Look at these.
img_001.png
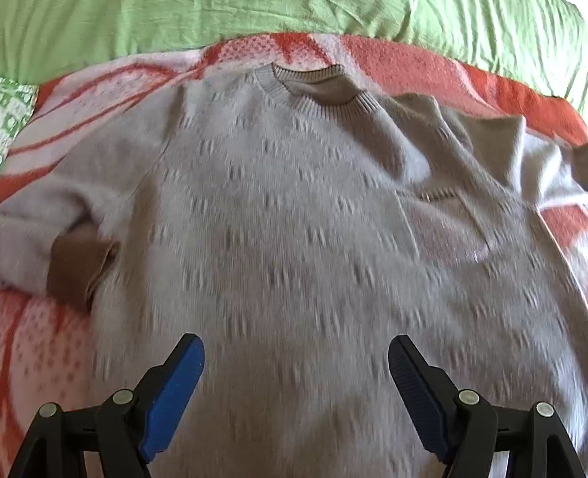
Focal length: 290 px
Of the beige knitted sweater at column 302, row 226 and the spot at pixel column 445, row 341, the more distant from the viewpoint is the beige knitted sweater at column 302, row 226.
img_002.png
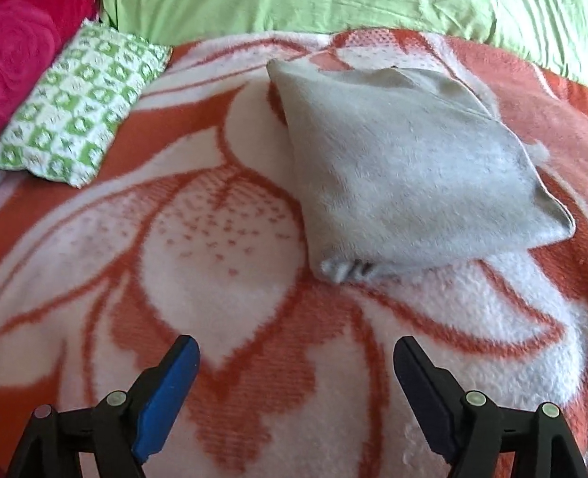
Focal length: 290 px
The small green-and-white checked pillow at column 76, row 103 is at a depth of 34.7 centimeters.
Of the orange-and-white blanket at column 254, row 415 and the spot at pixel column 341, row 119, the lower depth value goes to the orange-and-white blanket at column 254, row 415.
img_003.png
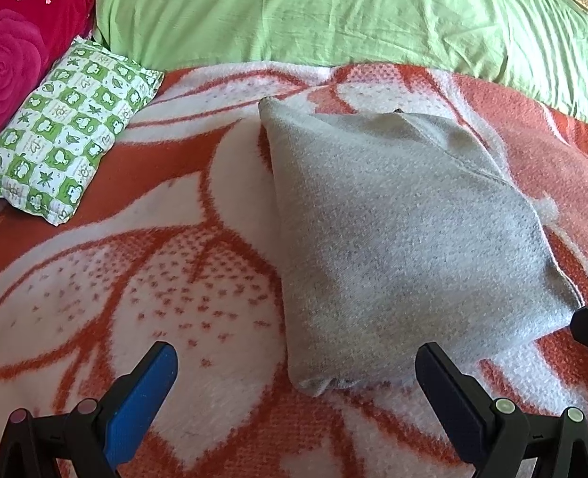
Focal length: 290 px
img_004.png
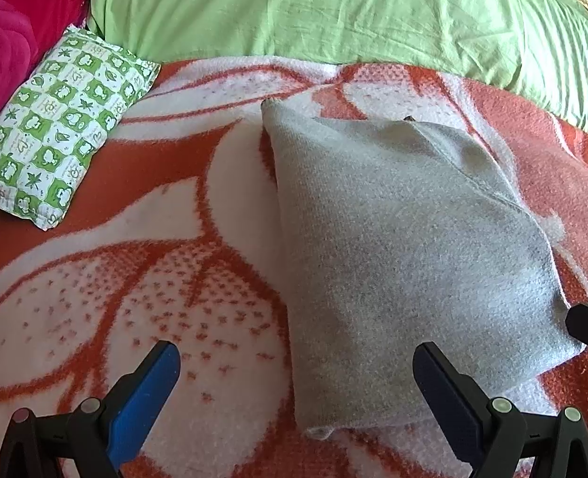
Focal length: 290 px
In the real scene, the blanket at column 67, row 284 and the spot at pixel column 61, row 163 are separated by 19.4 centimeters, point to point.
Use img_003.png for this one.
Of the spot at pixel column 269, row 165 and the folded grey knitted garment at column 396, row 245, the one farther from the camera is the spot at pixel column 269, row 165.
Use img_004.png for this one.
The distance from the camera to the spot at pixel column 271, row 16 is 38.5 centimeters.
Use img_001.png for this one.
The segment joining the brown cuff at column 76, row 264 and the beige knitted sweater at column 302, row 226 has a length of 20.8 centimeters.
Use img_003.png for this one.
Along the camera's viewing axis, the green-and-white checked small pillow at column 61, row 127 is 32.9 centimeters out.
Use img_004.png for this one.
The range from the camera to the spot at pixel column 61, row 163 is 30.5 centimeters.
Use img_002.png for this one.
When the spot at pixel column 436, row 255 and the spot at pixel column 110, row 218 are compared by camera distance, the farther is the spot at pixel column 110, row 218.
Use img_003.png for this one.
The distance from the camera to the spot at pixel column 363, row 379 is 14.2 centimeters.
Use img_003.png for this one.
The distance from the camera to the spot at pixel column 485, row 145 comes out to 38.0 centimeters.
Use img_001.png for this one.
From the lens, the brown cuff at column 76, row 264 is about 20.4 centimeters away.
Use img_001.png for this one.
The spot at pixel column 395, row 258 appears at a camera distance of 25.3 centimeters.
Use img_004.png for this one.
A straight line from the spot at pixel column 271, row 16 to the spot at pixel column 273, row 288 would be 43.9 centimeters long.
